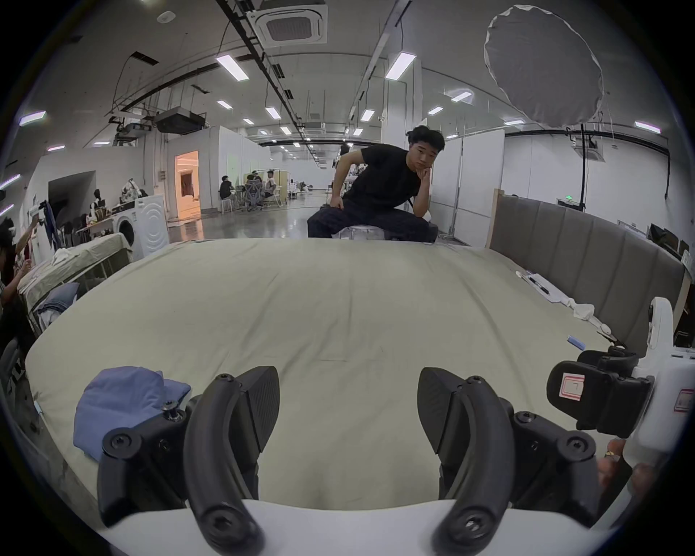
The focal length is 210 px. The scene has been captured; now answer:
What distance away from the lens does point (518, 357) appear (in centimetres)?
29.5

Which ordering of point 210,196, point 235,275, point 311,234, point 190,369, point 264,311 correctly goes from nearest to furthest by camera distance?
point 190,369
point 264,311
point 235,275
point 311,234
point 210,196

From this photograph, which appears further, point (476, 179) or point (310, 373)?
point (476, 179)

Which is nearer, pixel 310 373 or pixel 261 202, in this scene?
pixel 310 373

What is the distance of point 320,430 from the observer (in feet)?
0.65

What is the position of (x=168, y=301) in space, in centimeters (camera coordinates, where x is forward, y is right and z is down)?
(40.8, -47.7, 5.9)

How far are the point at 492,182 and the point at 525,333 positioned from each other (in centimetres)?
268.7

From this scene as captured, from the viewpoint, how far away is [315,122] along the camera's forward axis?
5.97 metres

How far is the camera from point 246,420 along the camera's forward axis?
0.217 ft

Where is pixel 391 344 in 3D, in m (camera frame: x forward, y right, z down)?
(0.349, 0.079, 0.116)

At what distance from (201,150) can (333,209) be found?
671.6cm

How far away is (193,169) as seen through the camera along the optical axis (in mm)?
4848

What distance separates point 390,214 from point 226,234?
3.18m

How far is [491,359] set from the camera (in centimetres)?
30.1

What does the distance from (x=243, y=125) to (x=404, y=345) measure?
8536 millimetres

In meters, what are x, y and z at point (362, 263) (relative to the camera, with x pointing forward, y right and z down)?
(0.718, 0.052, -0.055)

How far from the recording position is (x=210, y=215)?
5244 millimetres

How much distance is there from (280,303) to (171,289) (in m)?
0.37

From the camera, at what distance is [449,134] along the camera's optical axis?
549.5cm

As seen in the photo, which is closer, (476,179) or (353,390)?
(353,390)

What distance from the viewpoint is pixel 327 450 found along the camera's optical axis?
0.577 feet

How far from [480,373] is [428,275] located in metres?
0.41

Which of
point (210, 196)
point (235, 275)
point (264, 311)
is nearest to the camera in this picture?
point (264, 311)
